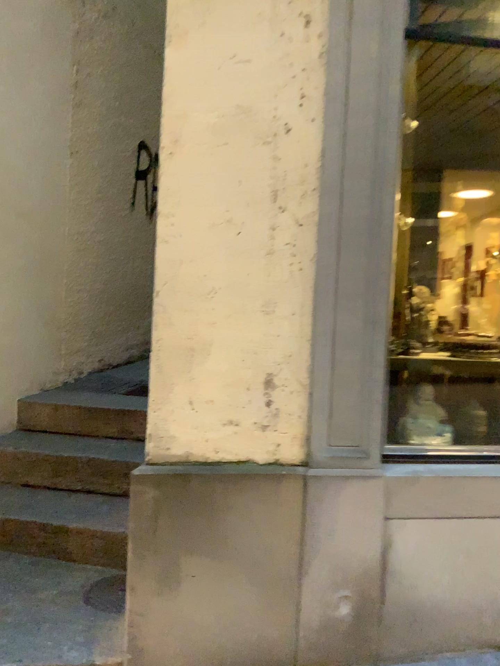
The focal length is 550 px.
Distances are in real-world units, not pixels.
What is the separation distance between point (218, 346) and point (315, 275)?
38cm

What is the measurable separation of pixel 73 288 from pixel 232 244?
2034 mm

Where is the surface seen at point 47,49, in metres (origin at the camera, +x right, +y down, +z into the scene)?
(-1.11, -1.53, 3.06)

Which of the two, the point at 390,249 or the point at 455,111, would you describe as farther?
the point at 455,111

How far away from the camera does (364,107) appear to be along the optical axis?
5.75 feet

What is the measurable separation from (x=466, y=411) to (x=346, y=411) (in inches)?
25.7

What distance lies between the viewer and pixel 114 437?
2957 mm

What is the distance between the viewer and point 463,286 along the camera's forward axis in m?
2.67

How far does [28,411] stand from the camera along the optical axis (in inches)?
121

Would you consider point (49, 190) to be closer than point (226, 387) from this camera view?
No

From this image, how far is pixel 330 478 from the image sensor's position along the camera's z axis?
176cm

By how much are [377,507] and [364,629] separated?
40 cm

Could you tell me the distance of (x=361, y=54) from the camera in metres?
1.74

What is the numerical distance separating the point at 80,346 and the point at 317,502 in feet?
7.60

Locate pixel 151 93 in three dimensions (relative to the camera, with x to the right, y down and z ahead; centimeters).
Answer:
(-78, -184, 438)

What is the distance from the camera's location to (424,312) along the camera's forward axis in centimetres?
219

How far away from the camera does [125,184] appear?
13.4ft

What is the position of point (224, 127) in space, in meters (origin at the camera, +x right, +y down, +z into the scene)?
(-0.08, -0.62, 1.73)

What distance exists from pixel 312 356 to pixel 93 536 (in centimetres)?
134

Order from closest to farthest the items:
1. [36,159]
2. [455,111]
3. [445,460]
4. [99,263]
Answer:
[445,460] → [36,159] → [99,263] → [455,111]

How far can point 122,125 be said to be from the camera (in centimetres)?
395

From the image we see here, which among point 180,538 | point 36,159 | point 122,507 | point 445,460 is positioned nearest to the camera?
point 180,538

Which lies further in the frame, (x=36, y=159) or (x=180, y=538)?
(x=36, y=159)
